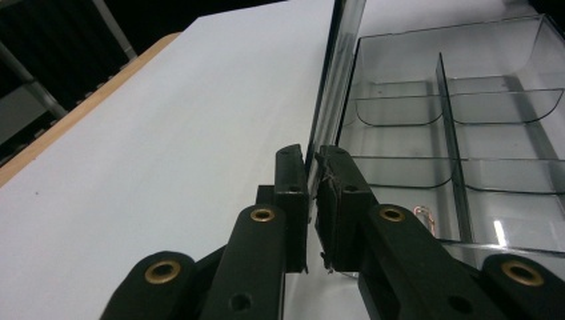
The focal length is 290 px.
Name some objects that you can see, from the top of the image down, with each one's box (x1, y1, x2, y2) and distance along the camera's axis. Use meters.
clear plastic organizer box: [338, 16, 565, 279], 0.198 m
copper paper clip: [413, 205, 436, 236], 0.160 m

